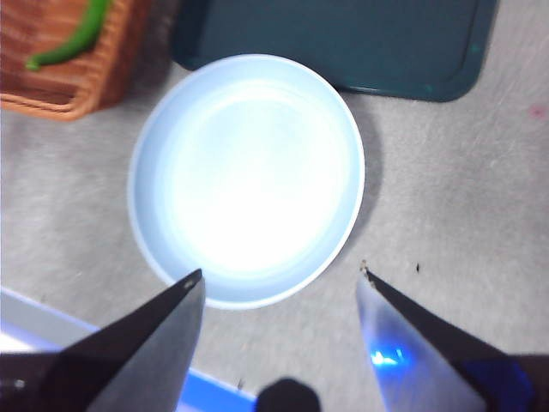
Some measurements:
**Question:** If you covered the right half of this photo with your hand, would most of the wicker basket at (31, 94) still be visible?
**Answer:** yes

**Question:** Is the long glossy green pepper at (82, 39) inside a full-height crop that spans from the image's right edge to the gripper?
**Answer:** no

